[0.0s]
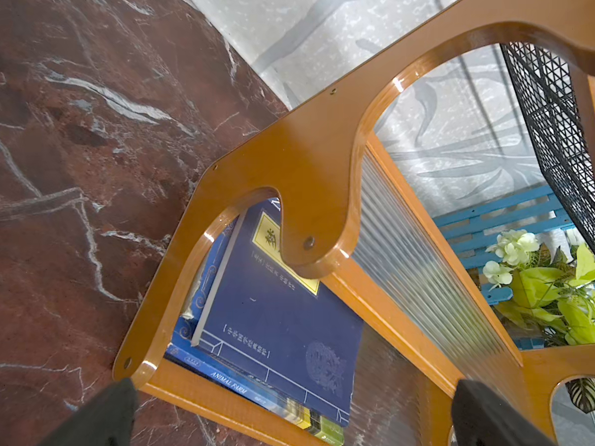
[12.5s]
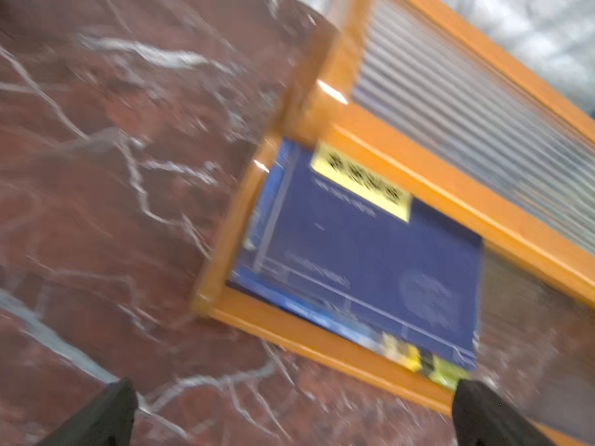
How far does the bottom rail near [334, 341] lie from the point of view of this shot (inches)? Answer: 9.4 inches
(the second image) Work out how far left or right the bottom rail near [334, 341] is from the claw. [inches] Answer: 1.2 inches to the right
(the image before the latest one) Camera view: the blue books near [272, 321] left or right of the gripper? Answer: left
